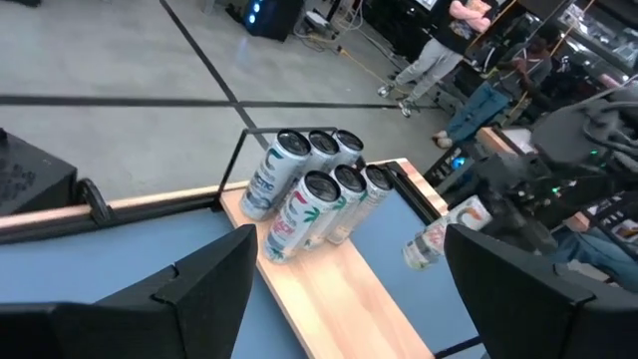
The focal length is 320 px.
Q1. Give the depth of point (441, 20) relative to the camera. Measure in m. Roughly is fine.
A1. 3.06

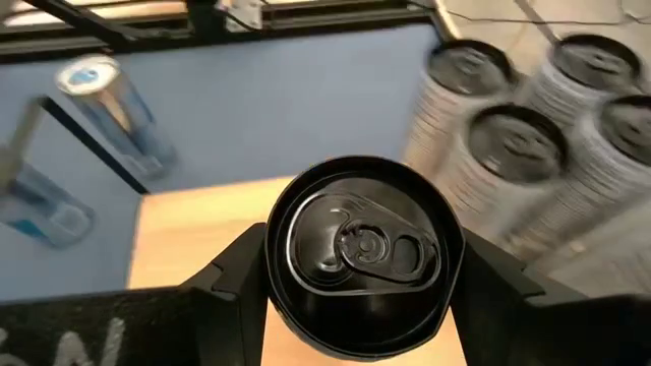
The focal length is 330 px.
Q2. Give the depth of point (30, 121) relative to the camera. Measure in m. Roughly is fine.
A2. 0.21

